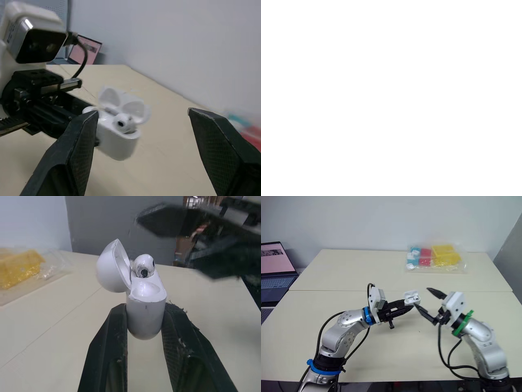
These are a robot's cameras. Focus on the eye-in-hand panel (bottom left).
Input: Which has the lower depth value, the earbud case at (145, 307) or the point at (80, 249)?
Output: Closer: the earbud case at (145, 307)
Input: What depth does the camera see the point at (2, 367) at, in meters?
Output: I'd estimate 0.221 m.
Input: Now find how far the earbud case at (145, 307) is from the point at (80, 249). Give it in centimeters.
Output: Around 81.7 cm.
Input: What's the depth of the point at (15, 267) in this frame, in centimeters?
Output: Approximately 42.4 cm.
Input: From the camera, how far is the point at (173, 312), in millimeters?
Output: 78 mm from the camera.
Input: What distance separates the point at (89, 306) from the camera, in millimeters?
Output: It's about 355 mm away.
